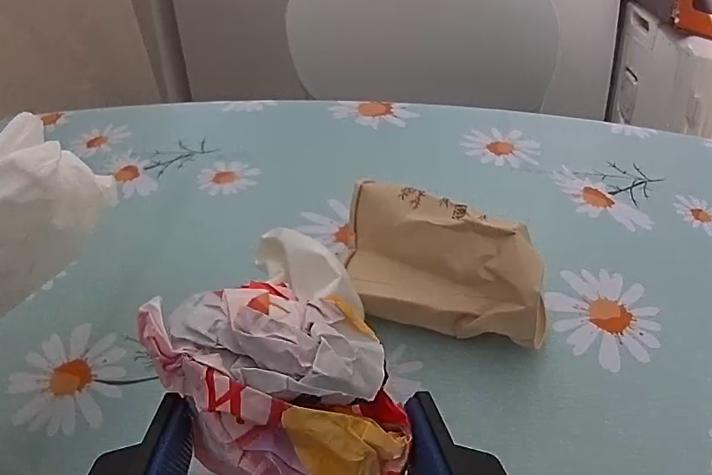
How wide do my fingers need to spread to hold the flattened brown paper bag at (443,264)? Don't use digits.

five centimetres

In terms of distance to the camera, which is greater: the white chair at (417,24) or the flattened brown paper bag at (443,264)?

the white chair

